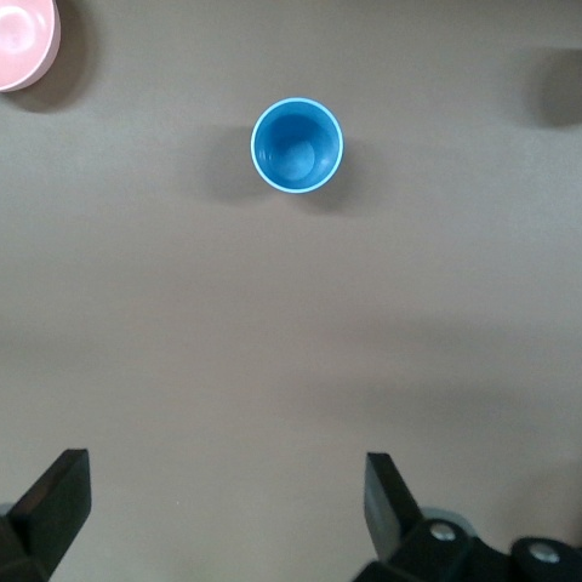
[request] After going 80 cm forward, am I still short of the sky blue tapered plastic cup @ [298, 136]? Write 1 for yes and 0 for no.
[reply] 0
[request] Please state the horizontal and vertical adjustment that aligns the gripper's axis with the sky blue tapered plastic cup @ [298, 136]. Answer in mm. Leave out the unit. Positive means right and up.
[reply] +52, +183
